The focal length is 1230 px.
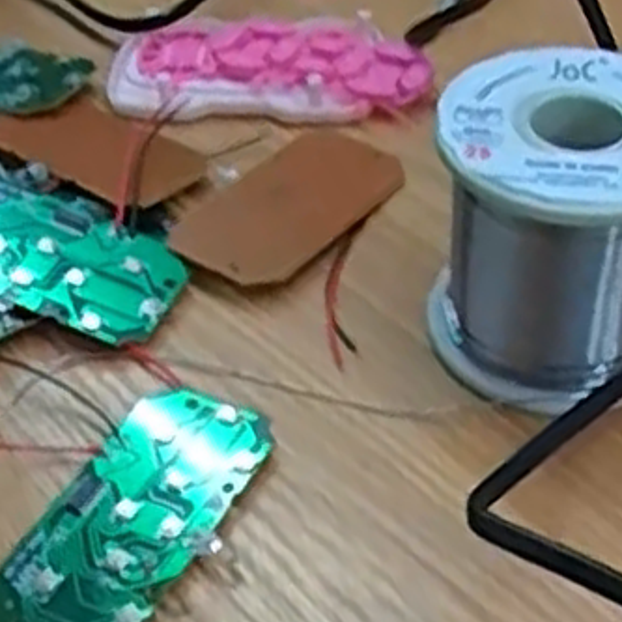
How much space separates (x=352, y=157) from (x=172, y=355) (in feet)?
0.306

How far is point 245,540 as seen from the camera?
0.893 ft

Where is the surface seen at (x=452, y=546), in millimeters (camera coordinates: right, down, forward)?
(31, 51, 268)

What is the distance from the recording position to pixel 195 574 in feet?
0.870

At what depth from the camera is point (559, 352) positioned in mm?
295

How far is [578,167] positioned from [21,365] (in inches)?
5.82

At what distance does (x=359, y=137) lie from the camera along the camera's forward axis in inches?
15.02

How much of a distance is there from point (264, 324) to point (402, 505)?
0.070 metres

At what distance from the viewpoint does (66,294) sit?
1.060 feet

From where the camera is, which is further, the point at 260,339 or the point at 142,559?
the point at 260,339

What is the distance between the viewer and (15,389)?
12.24 inches

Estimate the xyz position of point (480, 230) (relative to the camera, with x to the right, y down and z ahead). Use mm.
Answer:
(40, -19, 290)

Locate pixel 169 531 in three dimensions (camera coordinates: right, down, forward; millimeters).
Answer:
(-31, 48, 270)

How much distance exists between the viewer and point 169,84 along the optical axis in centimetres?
40.0

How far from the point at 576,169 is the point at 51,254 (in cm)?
14.4

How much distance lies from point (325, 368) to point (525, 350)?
0.050m

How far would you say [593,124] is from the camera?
0.901 feet

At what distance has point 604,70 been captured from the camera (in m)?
0.290
